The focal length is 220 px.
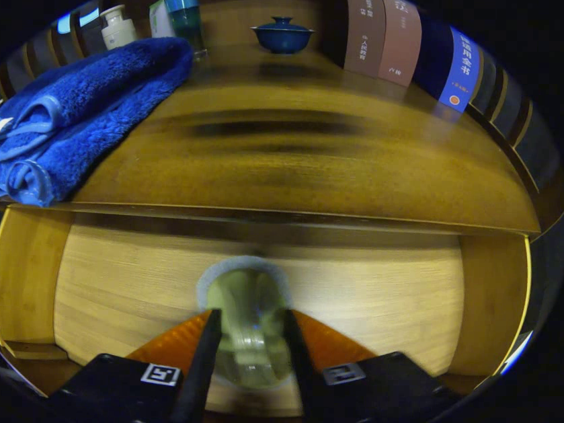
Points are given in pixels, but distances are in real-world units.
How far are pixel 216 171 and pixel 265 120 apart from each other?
46 millimetres

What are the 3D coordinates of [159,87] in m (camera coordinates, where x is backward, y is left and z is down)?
(-0.121, 0.086, -0.111)

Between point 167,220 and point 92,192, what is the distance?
12.3cm

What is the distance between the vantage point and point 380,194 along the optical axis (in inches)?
3.29

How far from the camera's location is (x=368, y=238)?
19.6 centimetres

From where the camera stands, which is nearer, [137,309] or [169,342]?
[169,342]

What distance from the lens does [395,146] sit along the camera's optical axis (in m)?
0.101

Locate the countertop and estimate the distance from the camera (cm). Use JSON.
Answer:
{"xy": [288, 165], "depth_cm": 9.0}

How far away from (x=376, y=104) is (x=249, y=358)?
222 millimetres

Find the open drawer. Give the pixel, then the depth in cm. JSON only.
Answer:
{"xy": [121, 292], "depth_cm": 15.6}

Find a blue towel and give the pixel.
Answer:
(86, 111)

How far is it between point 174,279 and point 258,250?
82mm

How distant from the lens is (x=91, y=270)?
0.164m

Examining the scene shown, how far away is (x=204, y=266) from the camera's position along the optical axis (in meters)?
0.177

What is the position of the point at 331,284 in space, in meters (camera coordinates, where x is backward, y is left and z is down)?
(-0.173, -0.043, 0.069)

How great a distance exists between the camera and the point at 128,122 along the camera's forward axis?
0.100 m

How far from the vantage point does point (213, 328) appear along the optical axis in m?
0.107

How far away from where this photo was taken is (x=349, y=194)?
0.083 meters

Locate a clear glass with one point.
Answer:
(250, 313)

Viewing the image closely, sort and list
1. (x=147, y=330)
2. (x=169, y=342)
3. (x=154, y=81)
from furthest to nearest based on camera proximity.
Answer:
1. (x=147, y=330)
2. (x=154, y=81)
3. (x=169, y=342)

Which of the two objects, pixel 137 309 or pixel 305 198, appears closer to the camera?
pixel 305 198
